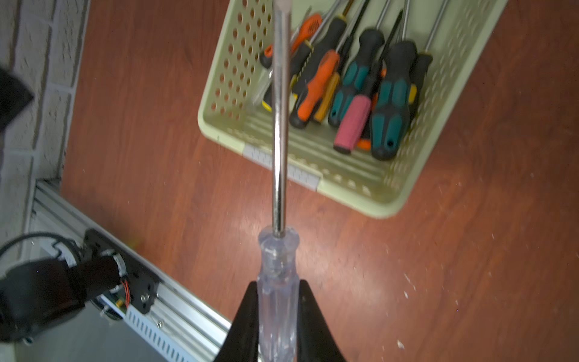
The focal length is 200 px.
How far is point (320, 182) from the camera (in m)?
0.17
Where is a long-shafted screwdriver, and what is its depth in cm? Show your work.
Location: (354, 121)
Edges: (340, 152), (402, 17)
Size in the image = √((402 - 340)² + (152 - 17)²) = 149 px
Physical size ≈ 15.7 cm
Depth = focal length · physical size / size in the image = 200 · 15.7 / 149 = 21.1 cm
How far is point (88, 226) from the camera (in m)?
0.41
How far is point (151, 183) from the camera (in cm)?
35.0
